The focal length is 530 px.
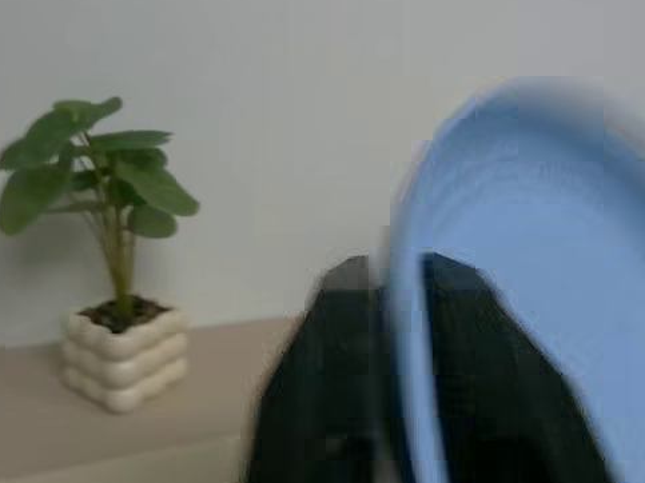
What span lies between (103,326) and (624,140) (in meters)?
0.442

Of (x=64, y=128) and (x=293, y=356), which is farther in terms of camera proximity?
(x=64, y=128)

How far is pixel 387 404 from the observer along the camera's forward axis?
0.221 feet

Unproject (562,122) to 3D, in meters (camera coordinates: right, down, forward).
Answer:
(0.075, -0.037, 0.160)

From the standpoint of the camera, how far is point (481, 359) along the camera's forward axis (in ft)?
0.213

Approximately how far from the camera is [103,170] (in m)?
0.470

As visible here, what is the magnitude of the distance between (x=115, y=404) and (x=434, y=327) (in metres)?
0.466

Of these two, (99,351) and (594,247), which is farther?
(99,351)

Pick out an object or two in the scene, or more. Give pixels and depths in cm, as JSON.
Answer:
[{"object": "small potted plant", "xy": [107, 259], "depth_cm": 49.3}]

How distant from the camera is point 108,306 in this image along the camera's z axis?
517 mm

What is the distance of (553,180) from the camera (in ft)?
0.509

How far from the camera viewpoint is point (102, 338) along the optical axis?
468 mm

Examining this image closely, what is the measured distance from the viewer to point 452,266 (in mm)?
82

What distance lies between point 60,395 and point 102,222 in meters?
0.164

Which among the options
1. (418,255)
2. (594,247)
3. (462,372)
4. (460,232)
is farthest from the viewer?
(594,247)

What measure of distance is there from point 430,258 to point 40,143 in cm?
41.1

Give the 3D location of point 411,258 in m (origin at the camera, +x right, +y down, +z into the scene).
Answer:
(0.015, 0.003, 0.086)

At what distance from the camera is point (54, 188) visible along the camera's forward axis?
417mm
